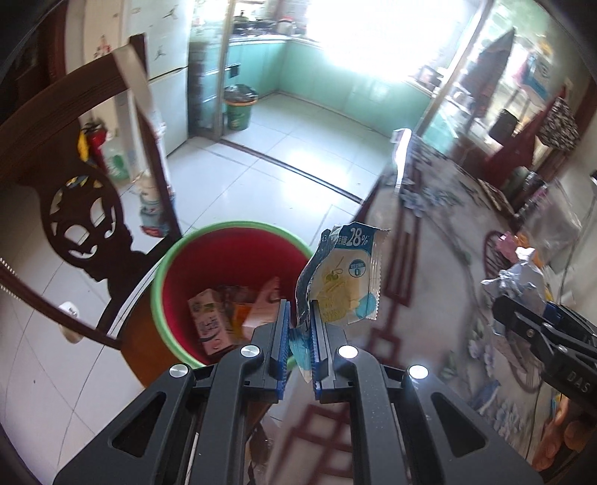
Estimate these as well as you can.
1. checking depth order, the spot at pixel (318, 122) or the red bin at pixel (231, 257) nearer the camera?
The red bin at pixel (231, 257)
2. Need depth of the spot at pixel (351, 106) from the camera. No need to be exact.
Approx. 218 centimeters
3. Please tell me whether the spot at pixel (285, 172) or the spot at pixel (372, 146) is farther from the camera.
The spot at pixel (372, 146)
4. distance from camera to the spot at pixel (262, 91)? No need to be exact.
Approx. 206 centimeters
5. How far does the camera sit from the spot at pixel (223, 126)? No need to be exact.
Approx. 152 centimeters
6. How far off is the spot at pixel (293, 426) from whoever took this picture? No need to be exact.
Approx. 17 centimeters
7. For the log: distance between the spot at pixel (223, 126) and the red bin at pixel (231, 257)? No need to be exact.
Approx. 156 centimeters
